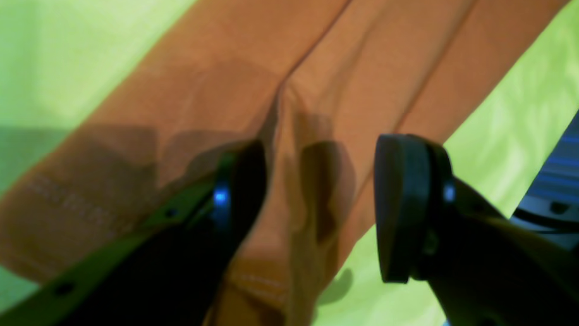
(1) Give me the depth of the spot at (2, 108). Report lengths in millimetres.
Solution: about 107 mm
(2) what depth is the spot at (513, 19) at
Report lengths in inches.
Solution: about 7.5 in
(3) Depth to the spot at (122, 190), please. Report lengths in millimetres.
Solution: about 116 mm
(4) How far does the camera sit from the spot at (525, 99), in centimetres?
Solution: about 20.5 cm
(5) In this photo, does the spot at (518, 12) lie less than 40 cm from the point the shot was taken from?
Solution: yep
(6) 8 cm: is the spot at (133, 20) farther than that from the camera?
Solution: yep
